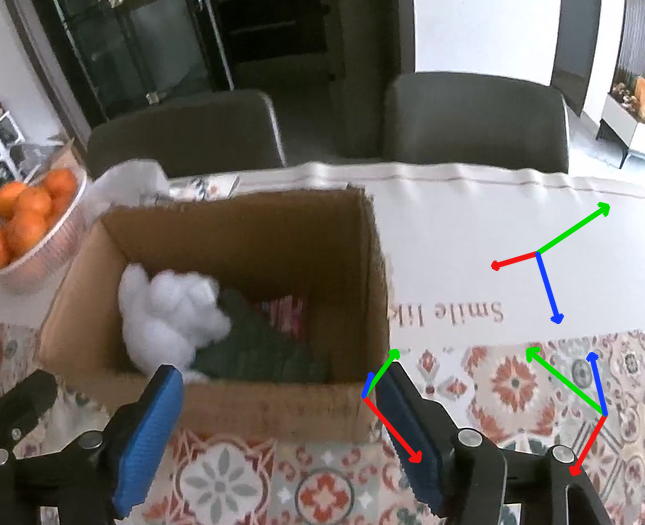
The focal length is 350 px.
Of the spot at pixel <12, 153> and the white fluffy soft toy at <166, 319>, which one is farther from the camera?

the spot at pixel <12, 153>

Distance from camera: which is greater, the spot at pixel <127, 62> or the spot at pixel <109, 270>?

the spot at pixel <127, 62>

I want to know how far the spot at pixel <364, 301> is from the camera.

around 0.305 metres

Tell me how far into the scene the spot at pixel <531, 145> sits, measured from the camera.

around 0.521 metres

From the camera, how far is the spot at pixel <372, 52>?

around 1.278 metres

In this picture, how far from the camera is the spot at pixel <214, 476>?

around 0.258 metres

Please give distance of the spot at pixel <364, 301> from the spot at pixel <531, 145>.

around 0.475 metres

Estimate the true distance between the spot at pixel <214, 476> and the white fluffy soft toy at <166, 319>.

around 0.151 metres

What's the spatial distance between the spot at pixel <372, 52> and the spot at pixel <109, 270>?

around 1.411 metres

